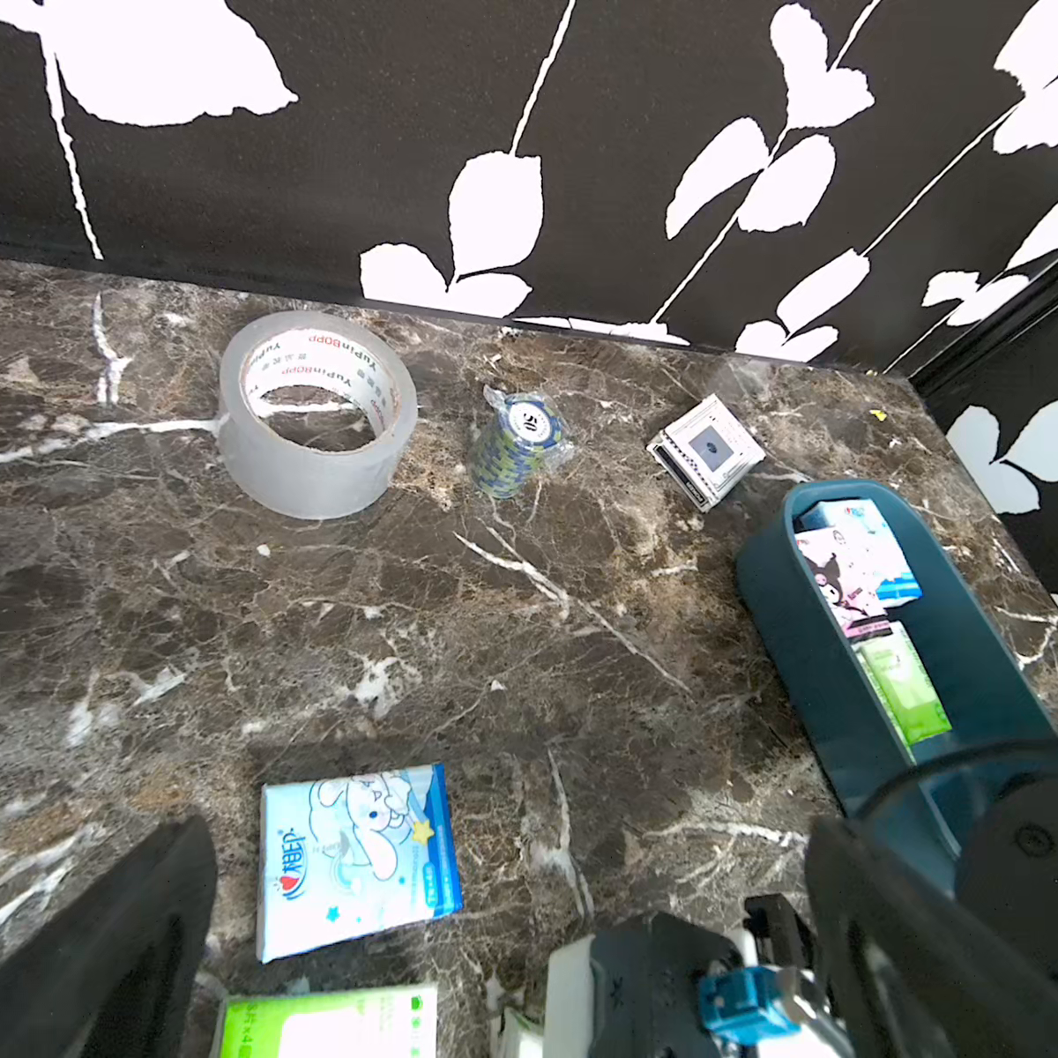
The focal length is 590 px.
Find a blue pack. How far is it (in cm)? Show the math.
Location: (359, 860)
Opposite edges: (260, 875), (455, 850)
Span in pixels = √((455 − 260)² + (875 − 850)²) = 197 px
Physical span ≈ 7.3 cm
Distance from the camera = focal length × physical span ÷ span in pixels = 590 × 7.3 ÷ 197 = 21.9 cm
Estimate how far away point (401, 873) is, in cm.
23.1
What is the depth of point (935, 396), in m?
0.795
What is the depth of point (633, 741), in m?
0.333
